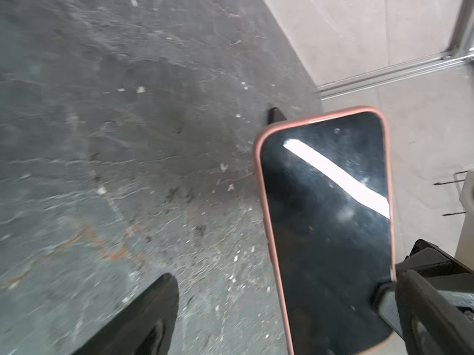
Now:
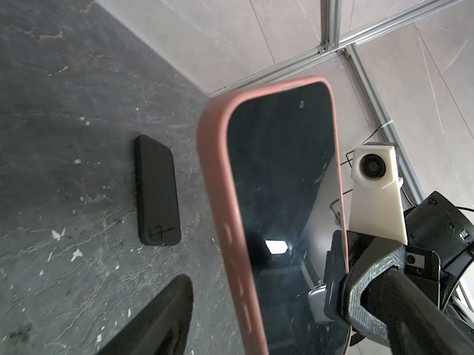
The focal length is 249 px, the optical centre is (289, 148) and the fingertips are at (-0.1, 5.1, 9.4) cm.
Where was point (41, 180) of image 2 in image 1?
[219, 123]
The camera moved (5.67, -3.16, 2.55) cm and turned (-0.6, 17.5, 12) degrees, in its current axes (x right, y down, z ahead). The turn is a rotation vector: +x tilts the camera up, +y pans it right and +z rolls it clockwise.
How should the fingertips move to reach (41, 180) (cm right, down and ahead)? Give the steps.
Same point in image 1: (219, 123)
Lens distortion: small
Without the rotation = (219, 123) rotated by (0.6, -17.5, -12) degrees = (122, 143)
Shift in x = 122 - 41 = 81 px
Pixels from centre = 122 - 289 = -167 px
Depth = (focal length * move right - pixels from centre * move ahead) / shift = (249 * 5.67 - (-167) * 2.55) / 81 = (1411.83 - (-425.85)) / 81 = 1837.68 / 81 = 22.7 cm
Right of the camera: about -22.6 cm
Down from the camera: about 2.7 cm
Offset = (right, down, depth) - fingertips = (-22.6, 2.7, 22.7) - (-0.1, 5.1, 9.4) = (-22.5, -2.4, 13.3) cm
Between the fingers? no
